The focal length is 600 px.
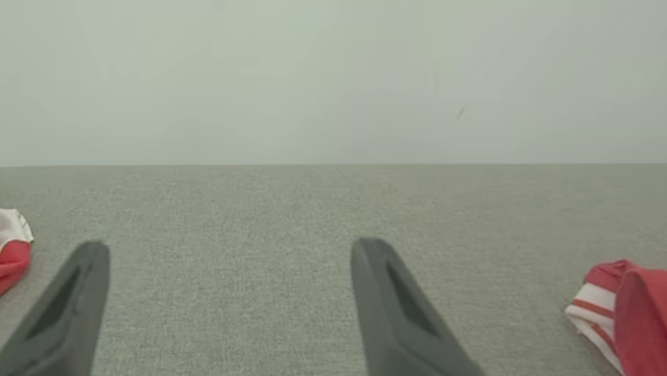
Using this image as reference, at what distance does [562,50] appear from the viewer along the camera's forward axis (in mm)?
700

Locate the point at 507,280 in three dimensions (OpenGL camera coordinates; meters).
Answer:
(0.096, -0.053, -0.354)

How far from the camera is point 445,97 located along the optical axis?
69.4cm

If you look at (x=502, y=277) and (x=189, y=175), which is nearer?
(x=502, y=277)

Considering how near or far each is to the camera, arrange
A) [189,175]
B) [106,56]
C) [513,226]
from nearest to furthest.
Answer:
[513,226], [189,175], [106,56]

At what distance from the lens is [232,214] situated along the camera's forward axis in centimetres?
40.3

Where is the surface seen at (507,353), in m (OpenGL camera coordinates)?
(0.083, -0.080, -0.299)

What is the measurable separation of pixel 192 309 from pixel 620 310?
202mm

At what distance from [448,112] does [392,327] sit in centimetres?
62.9

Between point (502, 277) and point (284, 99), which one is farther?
point (284, 99)

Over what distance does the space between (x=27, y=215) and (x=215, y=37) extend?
302 mm

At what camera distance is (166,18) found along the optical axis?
603 mm

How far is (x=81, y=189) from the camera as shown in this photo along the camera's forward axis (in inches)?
17.02

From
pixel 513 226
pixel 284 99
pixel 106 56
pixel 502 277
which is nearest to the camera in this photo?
pixel 502 277

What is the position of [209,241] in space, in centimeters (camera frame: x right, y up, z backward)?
(-7.7, -3.3, -36.5)

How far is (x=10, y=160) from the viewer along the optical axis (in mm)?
620

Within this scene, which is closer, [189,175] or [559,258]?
[559,258]

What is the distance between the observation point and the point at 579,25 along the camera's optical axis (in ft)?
2.271

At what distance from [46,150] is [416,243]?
0.444 meters

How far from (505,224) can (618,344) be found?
139mm

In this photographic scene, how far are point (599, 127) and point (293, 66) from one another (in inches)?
14.06

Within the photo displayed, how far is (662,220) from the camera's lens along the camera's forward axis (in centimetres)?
45.1

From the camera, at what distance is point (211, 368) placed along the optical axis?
268mm
